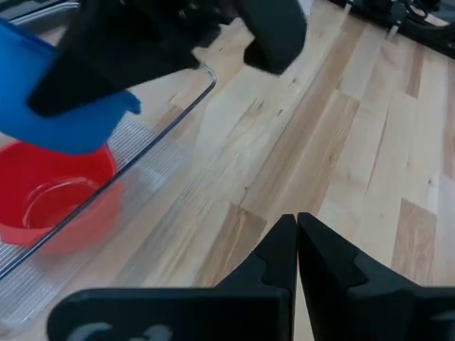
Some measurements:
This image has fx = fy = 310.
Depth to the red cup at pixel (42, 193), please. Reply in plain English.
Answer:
That's 256 millimeters.
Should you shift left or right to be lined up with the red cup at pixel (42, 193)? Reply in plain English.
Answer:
Going by the photo, left.
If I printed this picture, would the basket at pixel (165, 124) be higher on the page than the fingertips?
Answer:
Yes.
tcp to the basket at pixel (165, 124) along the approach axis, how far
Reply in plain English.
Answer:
244 millimeters from the fingertips.
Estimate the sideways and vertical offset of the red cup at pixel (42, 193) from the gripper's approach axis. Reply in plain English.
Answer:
Shift 200 millimeters left and 47 millimeters down.
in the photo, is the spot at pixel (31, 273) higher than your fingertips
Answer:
No.
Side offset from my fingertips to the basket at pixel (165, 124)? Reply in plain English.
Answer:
Probably 125 millimeters left.
